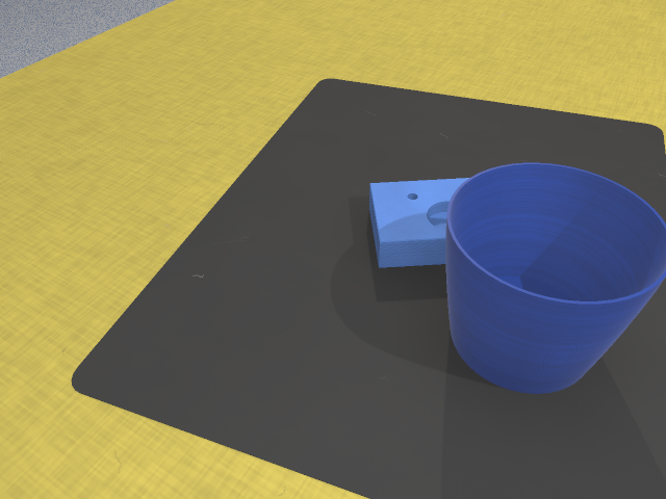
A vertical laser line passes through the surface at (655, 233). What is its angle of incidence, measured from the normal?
86 degrees
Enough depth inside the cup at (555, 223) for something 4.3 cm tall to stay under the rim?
yes
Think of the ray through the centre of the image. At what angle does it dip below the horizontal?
43 degrees
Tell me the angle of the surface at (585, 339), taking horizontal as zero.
83 degrees
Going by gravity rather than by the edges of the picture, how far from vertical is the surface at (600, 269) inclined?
9 degrees
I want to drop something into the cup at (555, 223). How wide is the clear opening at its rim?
9.1 cm
